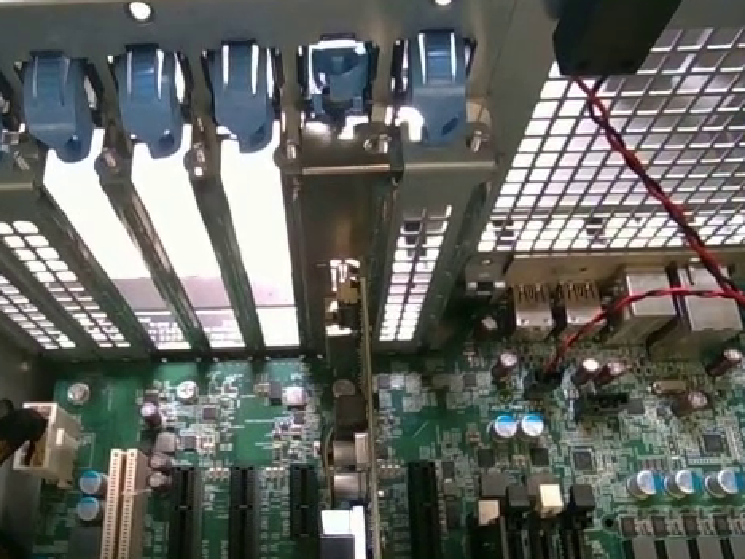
### Looking at the picture, what's the actual width of one of the blue clips? In mm, please.
The real-world width of one of the blue clips is close to 13 mm.

### Guess the length of one of the blue clips. In mm, please.
The true length of one of the blue clips, not its pixel size, is 22 mm.

### Looking at this photo, what's the depth of the green motherboard? In mm, please.
The camera sees the green motherboard at a depth of 220 mm.

